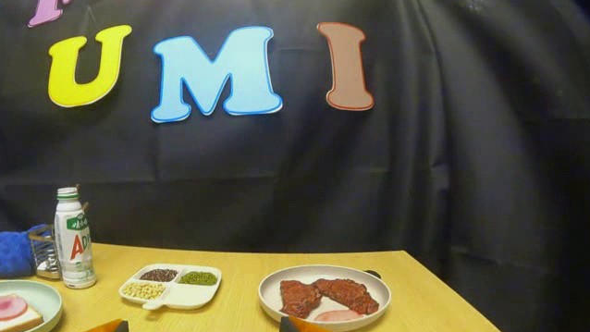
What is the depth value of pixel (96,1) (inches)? 31.9 inches
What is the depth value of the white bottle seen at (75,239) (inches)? 15.7 inches
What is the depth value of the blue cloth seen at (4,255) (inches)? 14.3 inches
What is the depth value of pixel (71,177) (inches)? 29.1 inches
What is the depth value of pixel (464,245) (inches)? 29.5 inches
